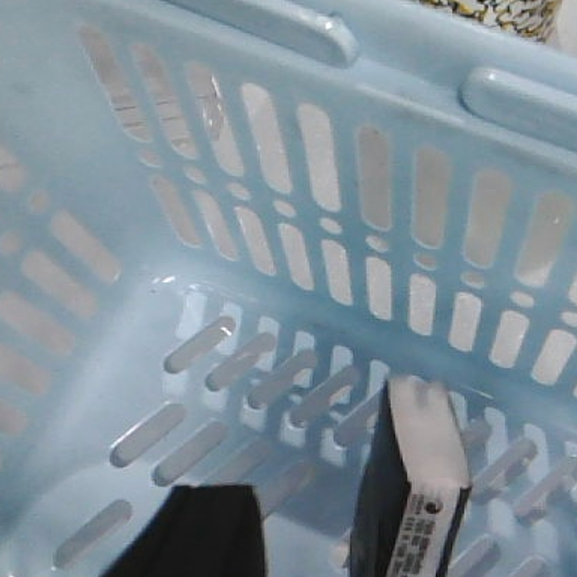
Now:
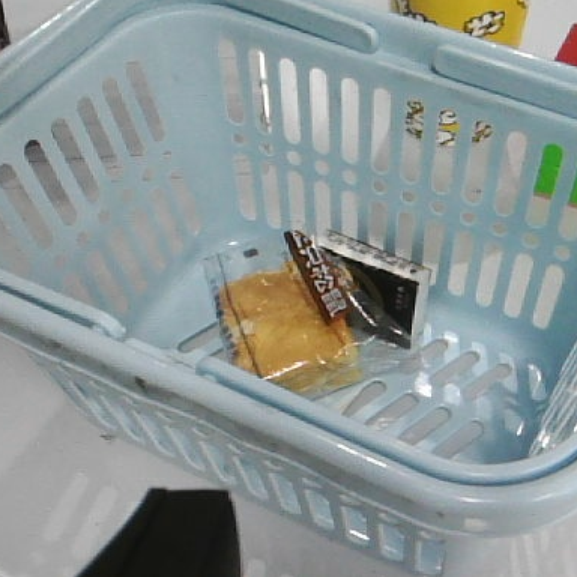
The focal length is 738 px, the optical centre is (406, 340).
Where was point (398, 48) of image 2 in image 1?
[394, 57]
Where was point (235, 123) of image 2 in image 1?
[138, 140]
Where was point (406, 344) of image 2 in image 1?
hidden
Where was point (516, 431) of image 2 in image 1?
out of view
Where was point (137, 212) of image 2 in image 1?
[6, 297]
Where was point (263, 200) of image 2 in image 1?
[207, 229]
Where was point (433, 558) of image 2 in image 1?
out of view
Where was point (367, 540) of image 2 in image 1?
out of view
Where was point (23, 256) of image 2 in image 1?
out of view
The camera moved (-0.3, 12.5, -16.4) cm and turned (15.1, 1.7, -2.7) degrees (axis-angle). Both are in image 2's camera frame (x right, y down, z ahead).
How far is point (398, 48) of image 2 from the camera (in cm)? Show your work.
In image 1: (394, 57)
Lens distortion: small
With the camera's turn undone = (394, 57) rotated by (-15.1, -1.7, 2.7) degrees = (381, 263)
Shift in y = 263 − 48 = 215 px
Pixels from centre = 263 − 340 = -77 px
Depth = (focal length × move down − pixels from centre × move ahead) / shift = (738 × 12.5 − (-77) × (-16.4)) / 215 = (9225 − 1262.8) / 215 = 7962.2 / 215 = 37.0 cm
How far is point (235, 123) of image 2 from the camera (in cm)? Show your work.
In image 1: (138, 140)
Lens distortion: small
With the camera's turn undone = (138, 140) rotated by (-15.1, -1.7, 2.7) degrees = (128, 326)
Shift in y = 326 − 123 = 203 px
Pixels from centre = 326 − 340 = -14 px
Depth = (focal length × move down − pixels from centre × move ahead) / shift = (738 × 12.5 − (-14) × (-16.4)) / 203 = (9225 − 229.6) / 203 = 8995.4 / 203 = 44.3 cm
